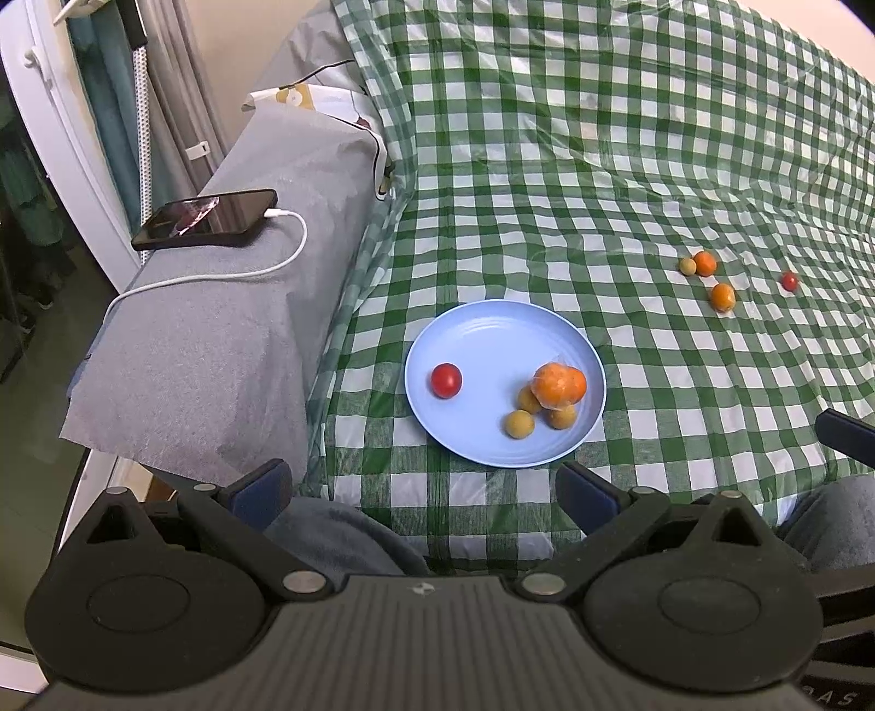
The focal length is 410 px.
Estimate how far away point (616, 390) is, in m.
0.39
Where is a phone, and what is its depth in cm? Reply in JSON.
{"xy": [223, 220], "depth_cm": 32.7}
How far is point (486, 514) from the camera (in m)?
0.33
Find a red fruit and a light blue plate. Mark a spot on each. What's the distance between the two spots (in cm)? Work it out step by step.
Red fruit: pixel (444, 376), depth ≈ 38.5 cm
Light blue plate: pixel (496, 342), depth ≈ 42.8 cm
Gap in the image plane ≈ 6.7 cm
Depth gap = 42.8 - 38.5 = 4.3 cm
Straight-line distance = √(gap in the image plane² + depth gap²) = √(6.7² + 4.3²) = 8.0 cm
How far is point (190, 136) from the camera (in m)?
0.66
